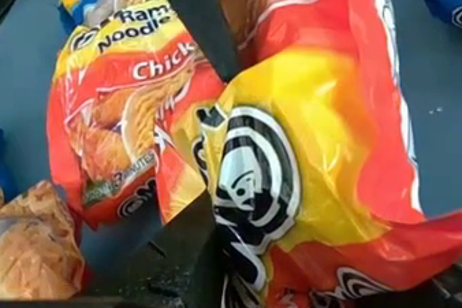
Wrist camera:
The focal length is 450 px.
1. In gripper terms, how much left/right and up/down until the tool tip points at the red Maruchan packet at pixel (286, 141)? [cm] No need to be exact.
0 cm to the left and 3 cm up to line up with the red Maruchan packet at pixel (286, 141).
